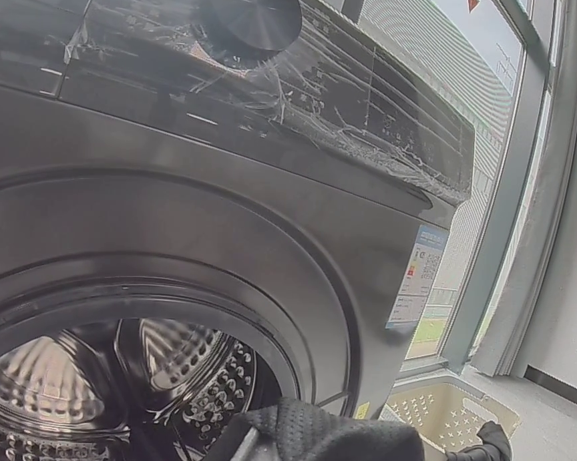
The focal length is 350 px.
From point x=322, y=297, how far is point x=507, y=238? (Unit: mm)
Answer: Roughly 1946 millimetres.
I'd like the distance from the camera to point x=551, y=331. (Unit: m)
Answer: Roughly 1.813 metres from the viewpoint.
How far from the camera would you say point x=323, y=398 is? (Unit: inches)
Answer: I'd say 13.0 inches.
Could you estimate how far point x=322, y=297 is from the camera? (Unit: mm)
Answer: Roughly 284 millimetres from the viewpoint.
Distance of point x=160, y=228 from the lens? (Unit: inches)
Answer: Its depth is about 7.7 inches.
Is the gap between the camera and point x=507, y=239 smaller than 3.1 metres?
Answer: Yes.
